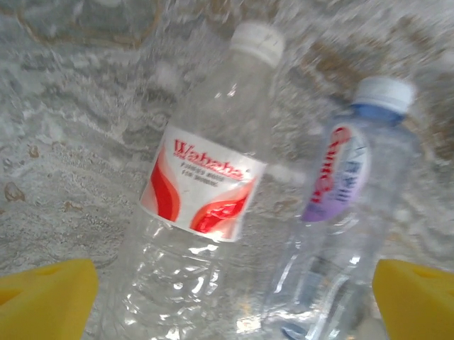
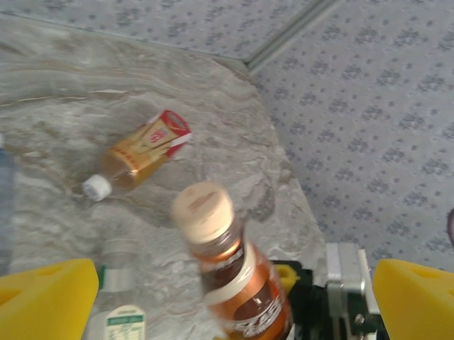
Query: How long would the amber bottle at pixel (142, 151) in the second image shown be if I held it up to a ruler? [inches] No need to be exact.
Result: 7 inches
